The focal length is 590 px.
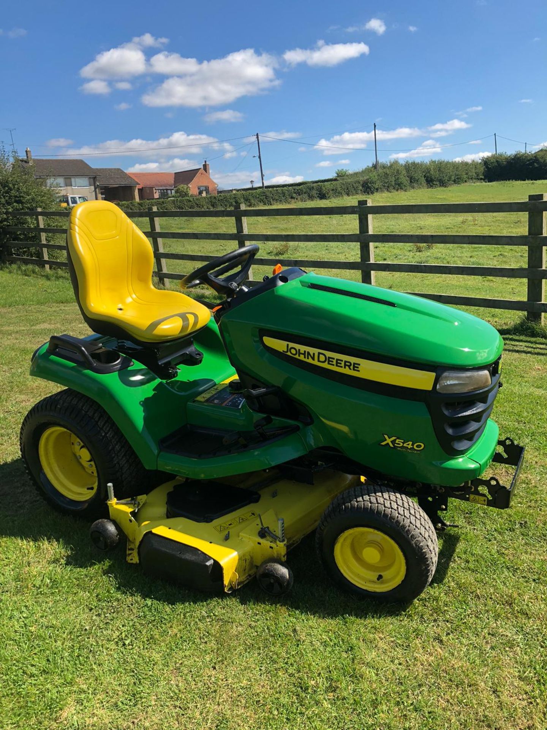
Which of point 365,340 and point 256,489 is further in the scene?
point 256,489

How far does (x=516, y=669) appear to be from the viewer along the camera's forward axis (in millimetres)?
2150

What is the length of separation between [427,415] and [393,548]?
57 centimetres

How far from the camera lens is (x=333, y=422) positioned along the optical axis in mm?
2541

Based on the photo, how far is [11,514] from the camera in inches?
135

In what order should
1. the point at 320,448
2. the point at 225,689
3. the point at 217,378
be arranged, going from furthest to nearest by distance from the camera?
1. the point at 217,378
2. the point at 320,448
3. the point at 225,689

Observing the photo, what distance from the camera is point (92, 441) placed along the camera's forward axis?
3074 mm

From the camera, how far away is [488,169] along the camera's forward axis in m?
50.6

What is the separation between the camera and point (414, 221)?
27750mm

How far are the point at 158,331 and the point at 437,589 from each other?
1.85m

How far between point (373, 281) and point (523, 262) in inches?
315

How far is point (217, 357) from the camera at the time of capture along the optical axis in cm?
370

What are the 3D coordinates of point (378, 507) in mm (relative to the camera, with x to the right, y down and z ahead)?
(423, 577, 2400)

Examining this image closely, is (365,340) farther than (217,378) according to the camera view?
No

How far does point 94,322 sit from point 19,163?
1312cm

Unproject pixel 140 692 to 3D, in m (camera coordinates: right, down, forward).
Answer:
(-0.48, 1.19, 2.16)

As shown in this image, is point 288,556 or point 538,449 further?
point 538,449

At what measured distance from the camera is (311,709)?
2.04 metres

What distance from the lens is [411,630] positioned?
2373mm

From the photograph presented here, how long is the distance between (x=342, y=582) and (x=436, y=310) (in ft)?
4.08

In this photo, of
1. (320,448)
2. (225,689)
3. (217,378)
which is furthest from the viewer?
(217,378)

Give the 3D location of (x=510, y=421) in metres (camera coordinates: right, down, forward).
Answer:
(1.68, 0.40, 4.21)

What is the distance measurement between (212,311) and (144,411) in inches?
27.8
